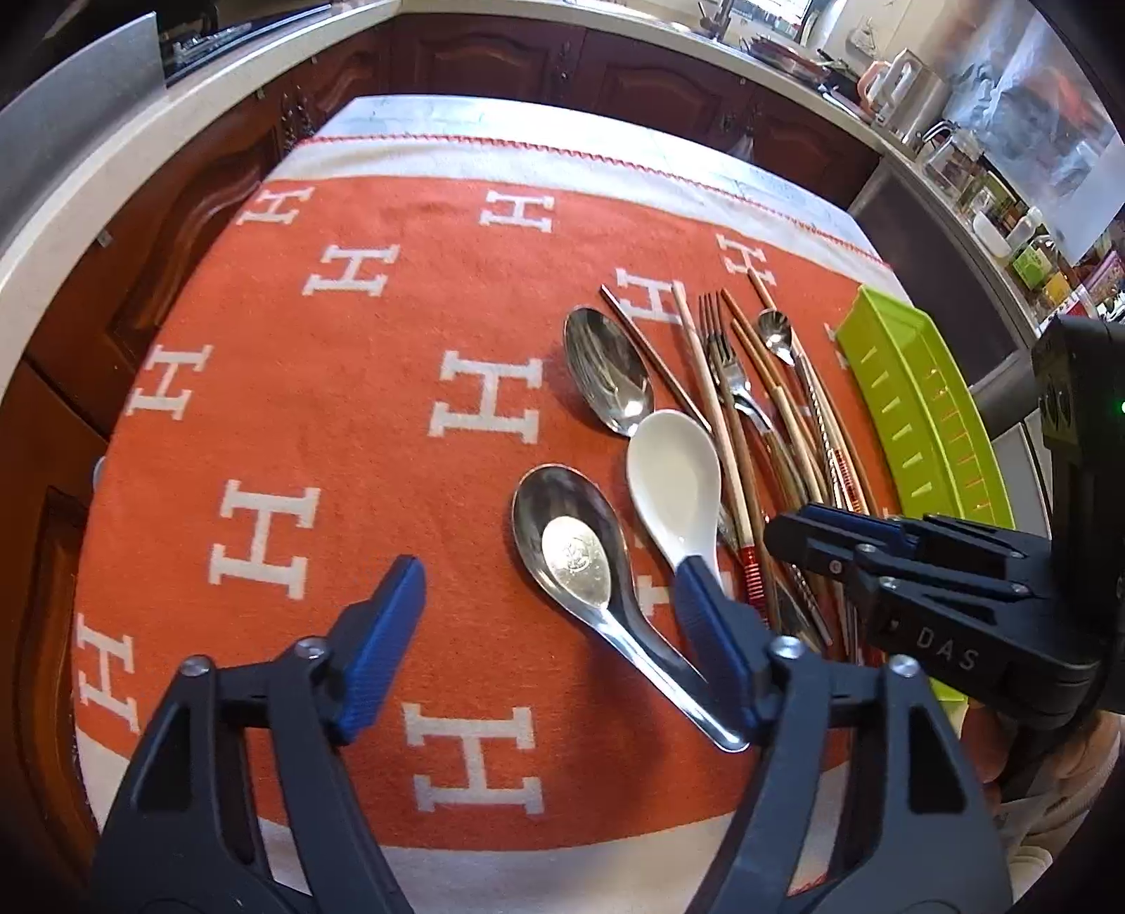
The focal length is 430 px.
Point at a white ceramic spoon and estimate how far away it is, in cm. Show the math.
Pixel: (675, 477)
Opposite edges: (673, 410), (673, 570)
Size in the image = 570 - 410 = 160 px
Actual size ≈ 6.7 cm
Distance from the camera = focal length · actual size / size in the image = 430 · 6.7 / 160 = 18.0 cm
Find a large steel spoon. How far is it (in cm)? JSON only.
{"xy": [608, 372], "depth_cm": 18.8}
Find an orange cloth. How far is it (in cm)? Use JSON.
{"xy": [352, 436], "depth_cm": 16.8}
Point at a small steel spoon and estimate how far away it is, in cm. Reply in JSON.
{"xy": [569, 549], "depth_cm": 16.0}
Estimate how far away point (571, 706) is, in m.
0.138
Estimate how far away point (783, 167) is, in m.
0.758
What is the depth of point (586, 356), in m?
0.186
